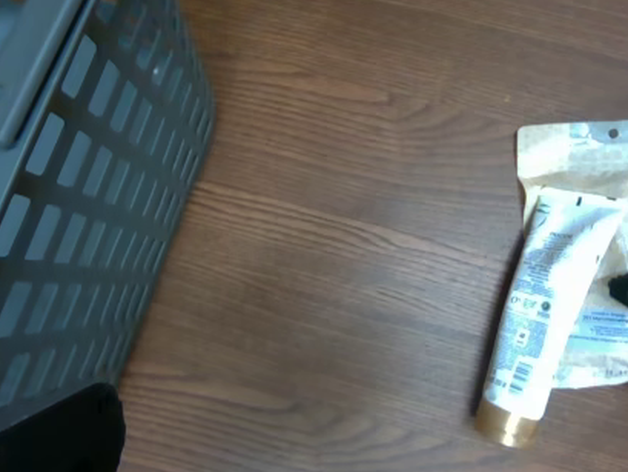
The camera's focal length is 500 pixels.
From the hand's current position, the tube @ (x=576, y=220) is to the right.
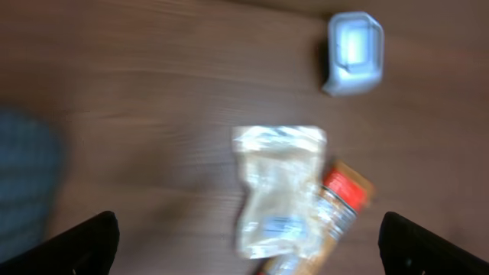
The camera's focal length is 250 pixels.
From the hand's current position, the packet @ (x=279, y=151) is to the right.
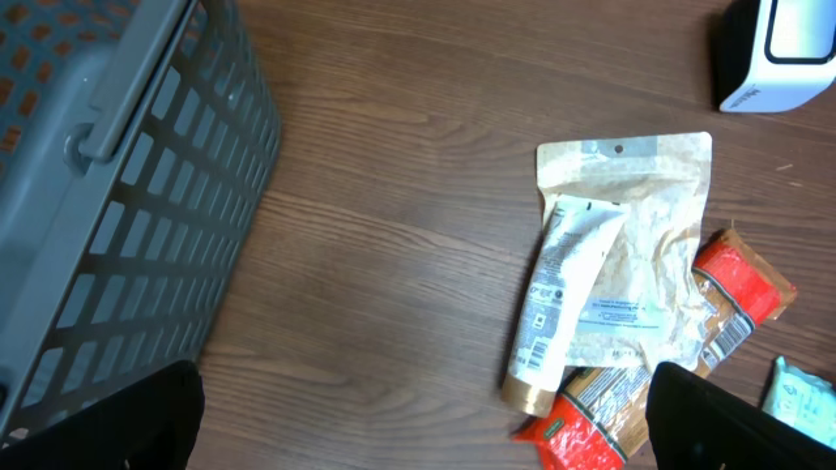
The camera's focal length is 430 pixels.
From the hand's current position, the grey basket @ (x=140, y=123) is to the left.
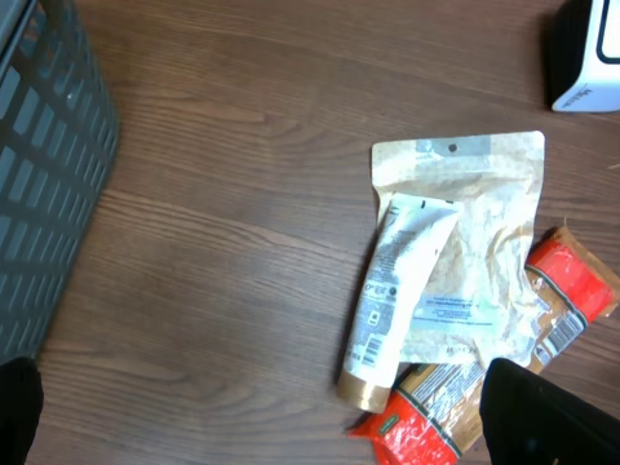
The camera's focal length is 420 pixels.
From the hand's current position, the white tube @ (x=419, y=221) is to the right.
